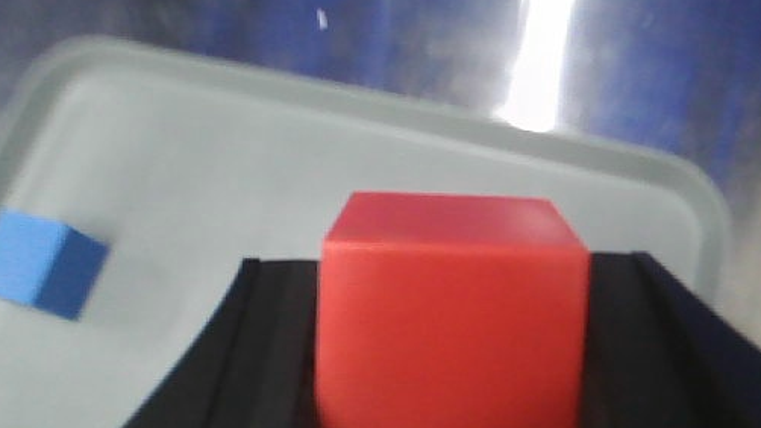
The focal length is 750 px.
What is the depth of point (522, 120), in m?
0.351
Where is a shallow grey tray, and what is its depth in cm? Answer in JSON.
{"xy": [193, 163], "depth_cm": 35.7}
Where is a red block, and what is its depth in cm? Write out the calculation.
Pixel: (452, 327)
Opposite edges: (317, 341), (582, 351)
Apparent span = √((582 − 317)² + (351 − 341)²) = 265 px
Physical span ≈ 3.3 cm
Distance from the camera = focal length × physical span / apparent span = 750 × 3.3 / 265 = 9.3 cm
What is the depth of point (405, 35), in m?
0.379
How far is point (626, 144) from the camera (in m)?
0.323
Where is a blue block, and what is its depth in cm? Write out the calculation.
Pixel: (35, 261)
Opposite edges: (23, 304), (51, 221)
Apparent span = √((51 − 23)² + (304 − 221)²) = 88 px
Physical span ≈ 3.6 cm
Distance from the camera = focal length × physical span / apparent span = 750 × 3.6 / 88 = 30.7 cm
